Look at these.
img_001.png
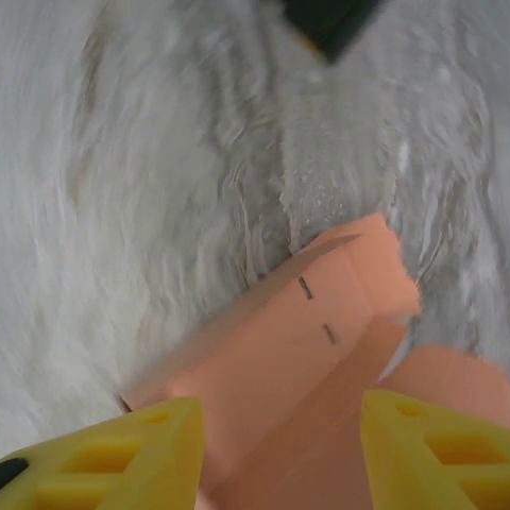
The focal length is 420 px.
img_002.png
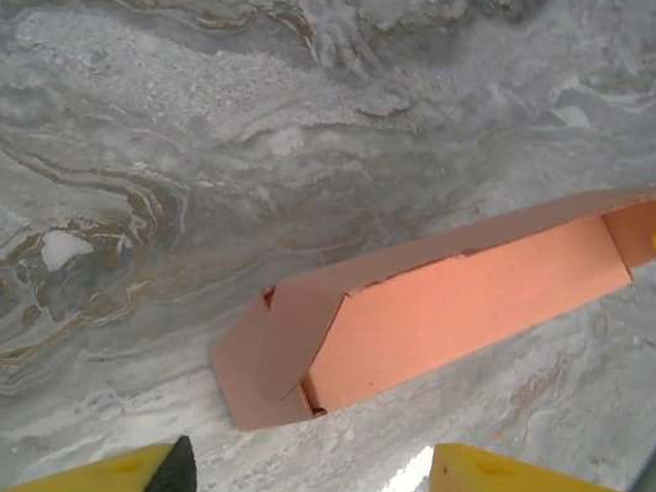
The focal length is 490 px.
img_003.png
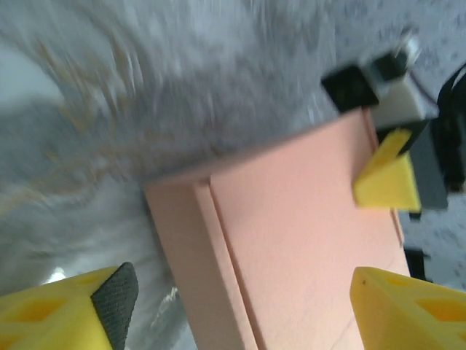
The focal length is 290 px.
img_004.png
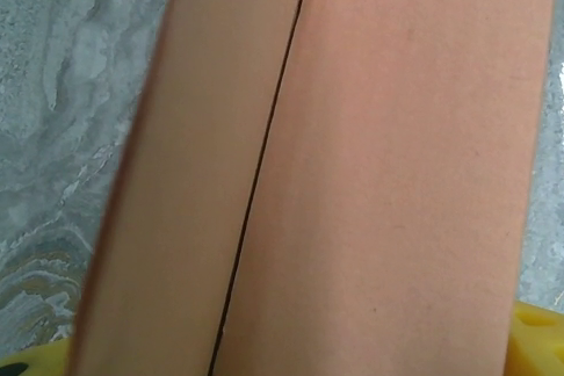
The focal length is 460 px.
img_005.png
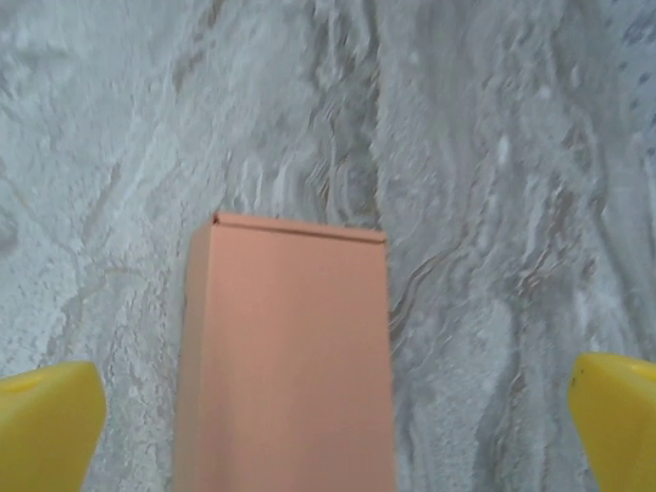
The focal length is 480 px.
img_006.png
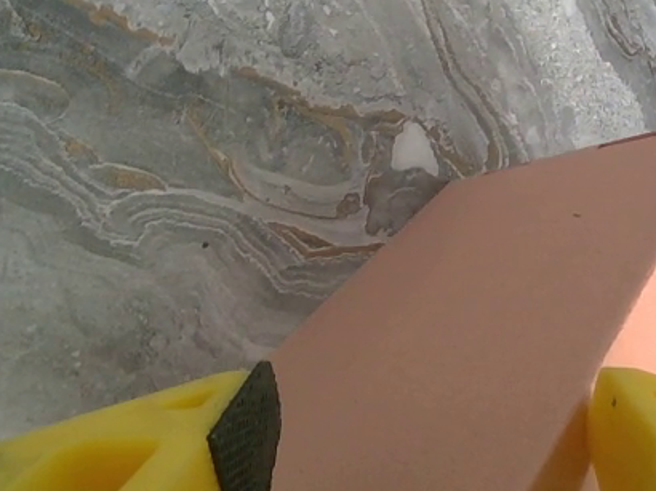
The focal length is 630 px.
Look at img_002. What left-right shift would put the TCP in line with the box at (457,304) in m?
Right: 0.049 m
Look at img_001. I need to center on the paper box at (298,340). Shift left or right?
Right
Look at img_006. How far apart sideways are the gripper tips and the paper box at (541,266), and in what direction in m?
Right: 0.024 m
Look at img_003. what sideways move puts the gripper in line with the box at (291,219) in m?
Right: 0.024 m
